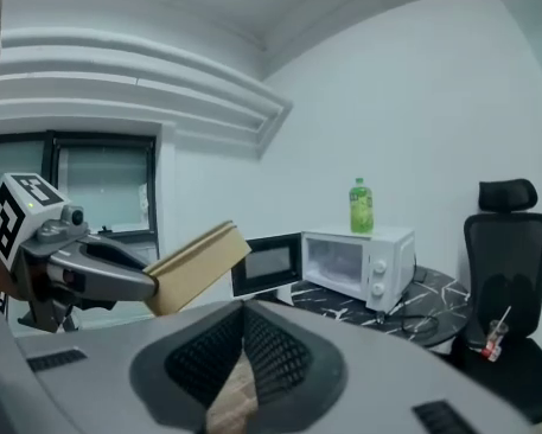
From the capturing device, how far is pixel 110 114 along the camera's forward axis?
33.86 inches

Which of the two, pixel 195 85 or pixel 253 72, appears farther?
pixel 253 72

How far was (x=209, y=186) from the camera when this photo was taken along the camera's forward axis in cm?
147.4

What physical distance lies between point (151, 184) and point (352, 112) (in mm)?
1703

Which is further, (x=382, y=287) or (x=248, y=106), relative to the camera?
(x=248, y=106)

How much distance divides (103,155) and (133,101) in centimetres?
51.2

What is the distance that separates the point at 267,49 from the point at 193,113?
1.27m

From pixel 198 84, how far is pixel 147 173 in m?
0.85

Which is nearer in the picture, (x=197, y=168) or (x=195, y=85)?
(x=195, y=85)

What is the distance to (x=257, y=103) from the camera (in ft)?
4.75

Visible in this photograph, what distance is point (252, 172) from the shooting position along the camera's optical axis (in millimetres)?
1807

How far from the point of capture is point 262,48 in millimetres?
1681

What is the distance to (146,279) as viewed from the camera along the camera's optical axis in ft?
0.47

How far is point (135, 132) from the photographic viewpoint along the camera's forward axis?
1127mm

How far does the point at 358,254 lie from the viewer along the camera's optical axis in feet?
2.88

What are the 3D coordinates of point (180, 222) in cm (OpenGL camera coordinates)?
(-70.6, -4.6, -129.7)

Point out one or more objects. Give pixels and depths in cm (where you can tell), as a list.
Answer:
- microwave (359, 266)
- held container (201, 263): 19.0 cm

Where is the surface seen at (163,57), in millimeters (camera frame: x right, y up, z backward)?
(-597, 938, -706)
